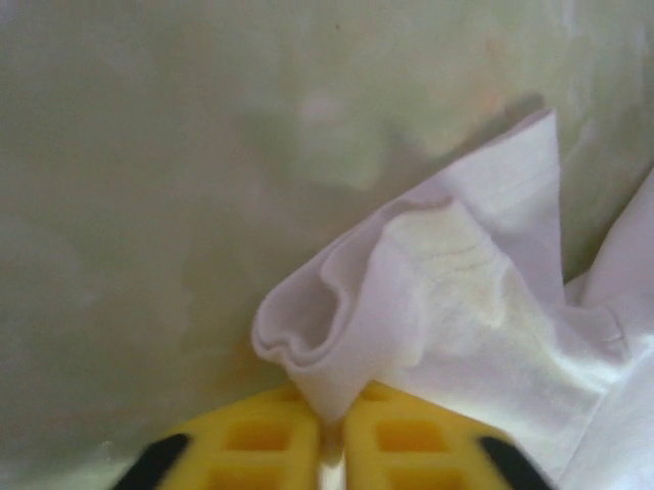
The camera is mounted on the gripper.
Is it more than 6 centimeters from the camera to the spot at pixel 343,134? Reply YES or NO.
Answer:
YES
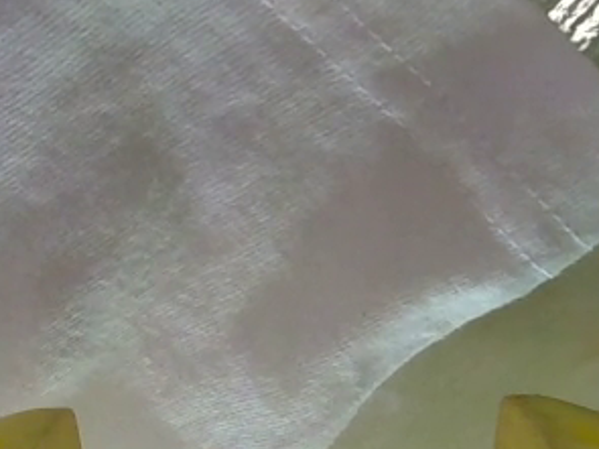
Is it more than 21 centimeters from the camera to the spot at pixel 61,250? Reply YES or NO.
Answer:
NO
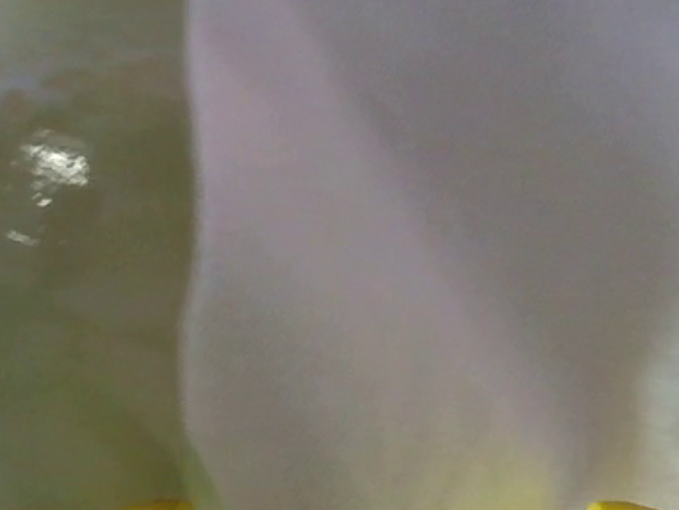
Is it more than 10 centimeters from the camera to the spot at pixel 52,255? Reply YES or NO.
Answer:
NO
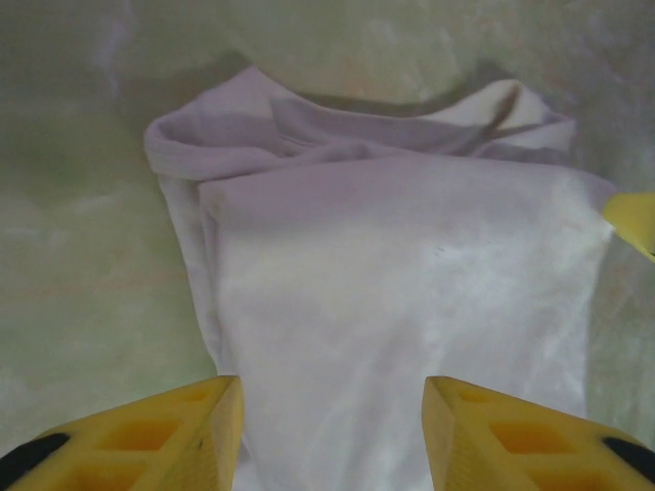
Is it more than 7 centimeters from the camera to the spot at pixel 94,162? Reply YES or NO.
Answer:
YES
